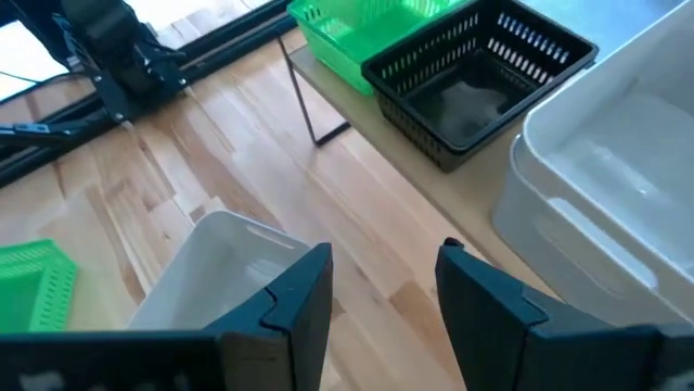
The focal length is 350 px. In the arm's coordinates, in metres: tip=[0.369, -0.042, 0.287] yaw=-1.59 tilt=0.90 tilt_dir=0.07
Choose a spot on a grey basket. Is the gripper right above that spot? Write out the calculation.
Grey basket: at (218, 273)
Going straight down, the gripper lands at: (395, 361)
Gap right in the image ≈ -0.203 m
Gap up in the image ≈ 0.093 m
Image right, in the arm's axes = (cos(yaw), sin(yaw)) = (cos(-1.59), sin(-1.59)) = (-0.019, -1.000)
Image up, in the arm's axes = (-sin(yaw), cos(yaw)) = (1.000, -0.019)
Move = gap right × image right + gap up × image up = -0.203 × (-0.019, -1.000) + 0.093 × (1.000, -0.019) = (0.097, 0.201) m
Goal = tip + move = (0.369, -0.042) + (0.097, 0.201) = (0.466, 0.159) m
Length of the move = √(0.097² + 0.201²) = 0.223 m
Lined up (within 0.02 m)? 0.223 ≥ 0.02, so no
